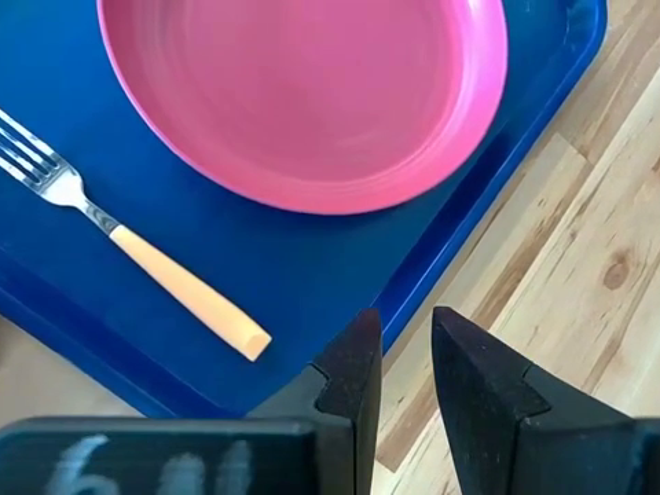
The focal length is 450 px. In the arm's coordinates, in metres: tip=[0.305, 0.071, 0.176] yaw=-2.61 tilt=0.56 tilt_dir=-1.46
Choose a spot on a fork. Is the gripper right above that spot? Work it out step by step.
Fork: at (41, 169)
Going straight down, the gripper lands at: (317, 324)
Error right in the picture ≈ -0.162 m
Error up in the picture ≈ 0.089 m
Picture right, in the arm's axes = (cos(yaw), sin(yaw)) = (cos(-2.61), sin(-2.61)) = (-0.862, -0.507)
Picture up, in the arm's axes = (-sin(yaw), cos(yaw)) = (0.507, -0.862)
Move = error right · picture right + error up · picture up = -0.162 · (-0.862, -0.507) + 0.089 · (0.507, -0.862) = (0.185, 0.005) m
New position = tip + move = (0.305, 0.071) + (0.185, 0.005) = (0.490, 0.076) m
Length of the move = √(0.185² + 0.005²) = 0.185 m
Lined up (within 0.02 m)? 0.185 ≥ 0.02, so no
